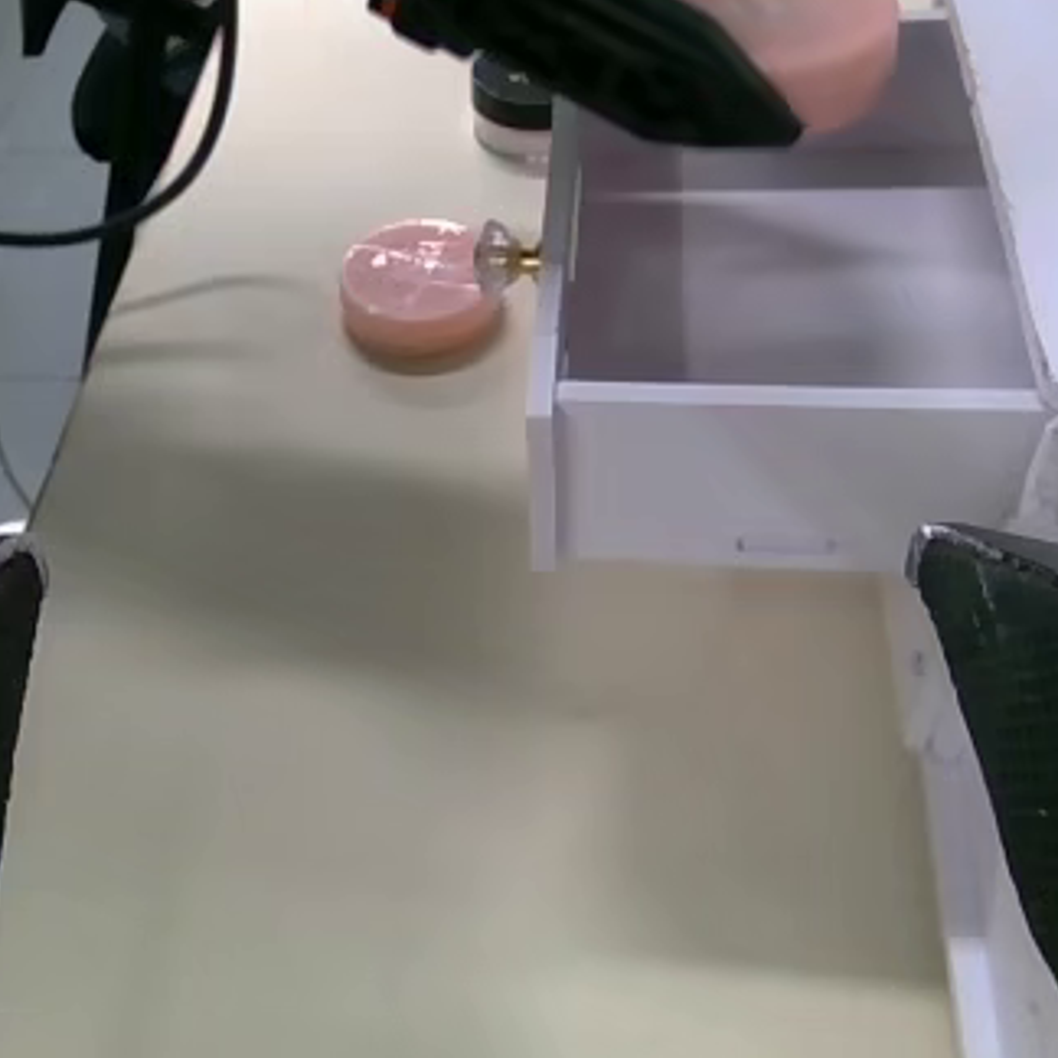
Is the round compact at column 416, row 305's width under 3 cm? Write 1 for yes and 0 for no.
0
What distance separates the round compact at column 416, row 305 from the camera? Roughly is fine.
40 cm
